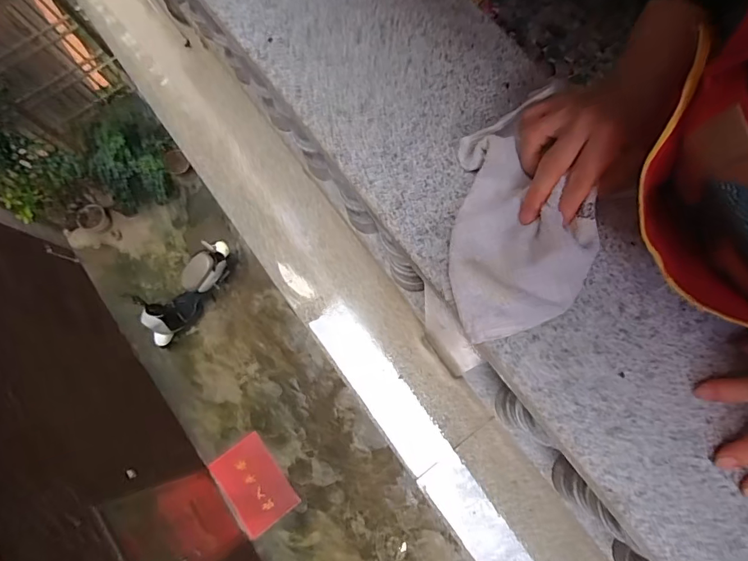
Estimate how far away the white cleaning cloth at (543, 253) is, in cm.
33.6
